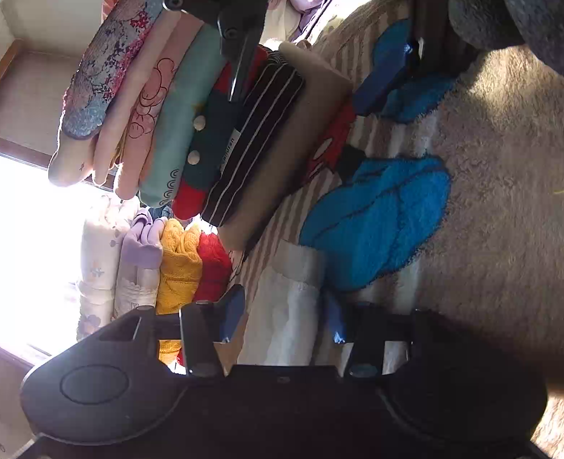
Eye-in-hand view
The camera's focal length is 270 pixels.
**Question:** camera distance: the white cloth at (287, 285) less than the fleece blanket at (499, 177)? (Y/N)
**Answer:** N

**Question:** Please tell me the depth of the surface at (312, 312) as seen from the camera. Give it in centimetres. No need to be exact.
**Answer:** 16

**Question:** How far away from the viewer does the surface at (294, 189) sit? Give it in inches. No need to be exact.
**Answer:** 10

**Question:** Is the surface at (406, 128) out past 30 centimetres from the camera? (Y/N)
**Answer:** N

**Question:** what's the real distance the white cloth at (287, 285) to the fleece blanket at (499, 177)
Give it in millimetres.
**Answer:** 138

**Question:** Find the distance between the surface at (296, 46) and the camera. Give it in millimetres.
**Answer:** 297

